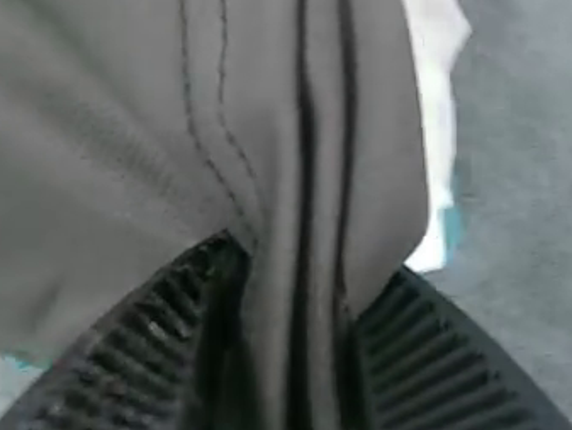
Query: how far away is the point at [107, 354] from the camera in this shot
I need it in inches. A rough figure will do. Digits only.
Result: 4
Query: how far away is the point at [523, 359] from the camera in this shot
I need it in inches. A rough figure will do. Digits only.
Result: 11
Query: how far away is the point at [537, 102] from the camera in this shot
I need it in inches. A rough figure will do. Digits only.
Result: 11
